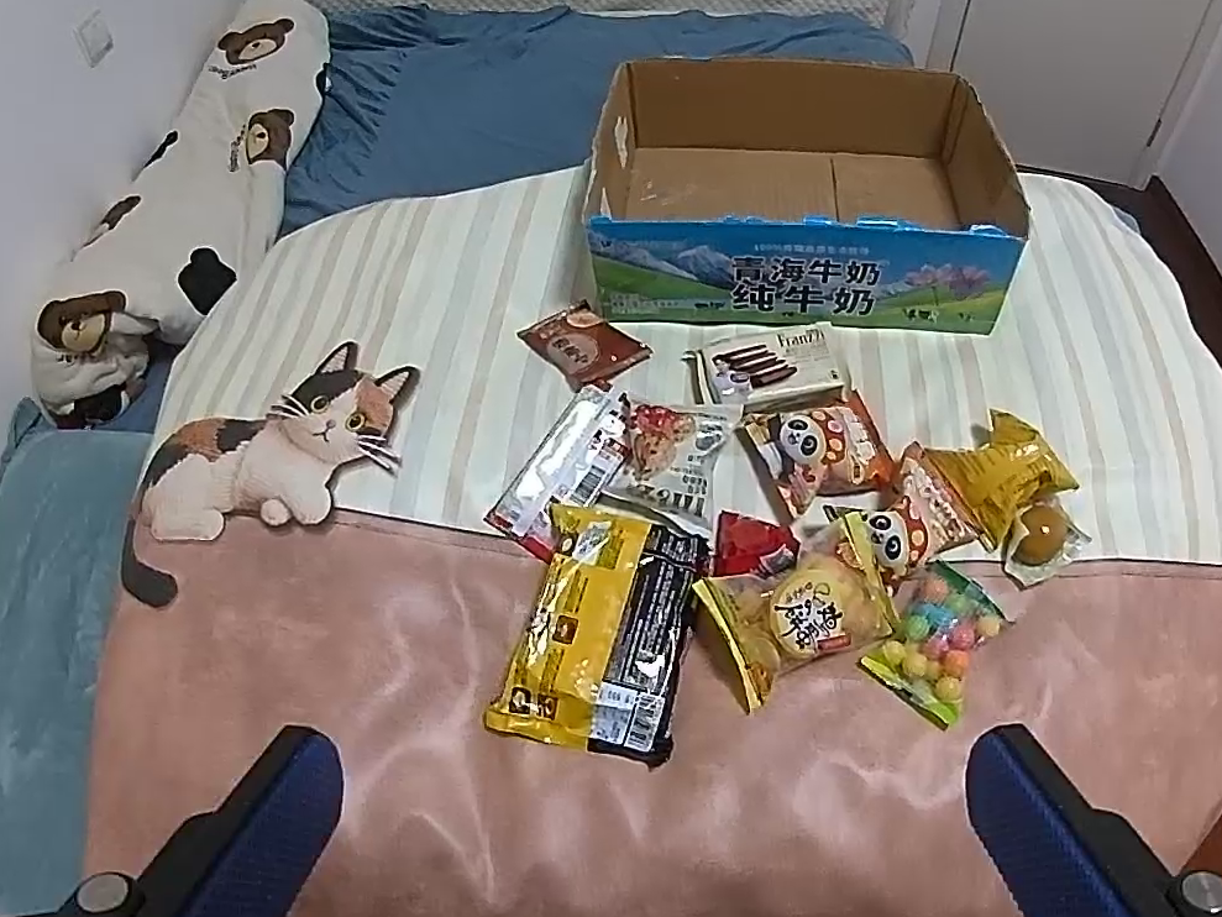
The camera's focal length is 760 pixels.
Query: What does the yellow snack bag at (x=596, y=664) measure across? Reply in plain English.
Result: Side to side, the width of the yellow snack bag at (x=596, y=664) is about 94 mm.
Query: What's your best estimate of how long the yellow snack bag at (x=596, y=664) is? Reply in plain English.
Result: The estimate for the length of the yellow snack bag at (x=596, y=664) is 152 mm.
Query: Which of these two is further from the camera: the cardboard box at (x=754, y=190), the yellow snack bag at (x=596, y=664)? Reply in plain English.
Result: Of the pair the cardboard box at (x=754, y=190) and the yellow snack bag at (x=596, y=664), the one farther out is the cardboard box.
